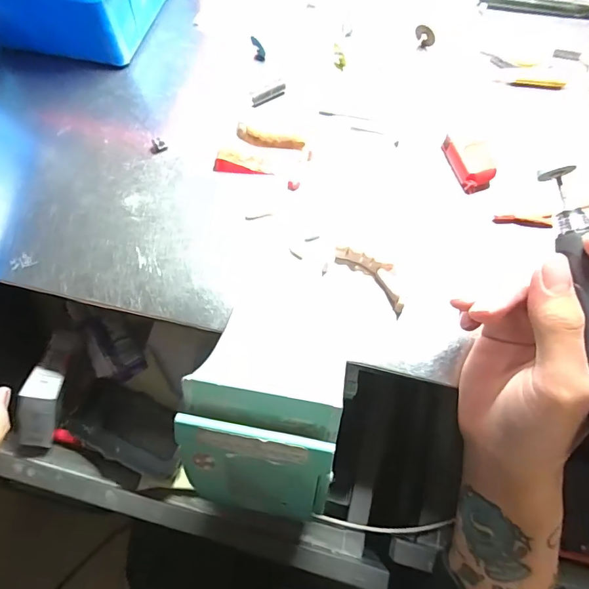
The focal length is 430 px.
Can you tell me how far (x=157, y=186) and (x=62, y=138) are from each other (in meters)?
0.09

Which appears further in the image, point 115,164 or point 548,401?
point 115,164

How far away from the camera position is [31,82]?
36.3 centimetres

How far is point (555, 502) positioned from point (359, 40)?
0.36 meters

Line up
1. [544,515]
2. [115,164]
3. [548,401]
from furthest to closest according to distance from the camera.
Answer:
1. [115,164]
2. [544,515]
3. [548,401]

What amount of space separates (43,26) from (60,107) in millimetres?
63

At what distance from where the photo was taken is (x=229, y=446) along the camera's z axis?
0.658ft

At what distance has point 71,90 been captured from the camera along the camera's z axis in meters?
0.36

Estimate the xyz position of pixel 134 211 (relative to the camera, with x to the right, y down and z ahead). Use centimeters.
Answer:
(-11.5, -6.0, 31.0)

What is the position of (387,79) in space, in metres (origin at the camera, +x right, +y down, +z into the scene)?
(0.076, -0.175, 0.352)

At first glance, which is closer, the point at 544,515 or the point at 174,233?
the point at 544,515

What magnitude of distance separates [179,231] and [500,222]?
0.22 m

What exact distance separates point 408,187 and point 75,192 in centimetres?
24.5

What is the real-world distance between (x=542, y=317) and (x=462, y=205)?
0.14 m

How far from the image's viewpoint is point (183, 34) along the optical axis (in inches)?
14.91

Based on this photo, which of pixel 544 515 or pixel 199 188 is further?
pixel 199 188

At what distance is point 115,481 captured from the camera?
1.153ft

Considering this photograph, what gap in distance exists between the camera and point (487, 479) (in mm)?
230

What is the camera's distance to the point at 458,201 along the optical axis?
1.004ft

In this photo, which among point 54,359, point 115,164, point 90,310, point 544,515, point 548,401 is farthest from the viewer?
point 90,310

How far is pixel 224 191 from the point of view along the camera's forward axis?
311 mm

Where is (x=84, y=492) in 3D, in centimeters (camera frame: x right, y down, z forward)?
(-16.4, 15.5, 33.8)

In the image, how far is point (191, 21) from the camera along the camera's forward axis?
0.39 metres
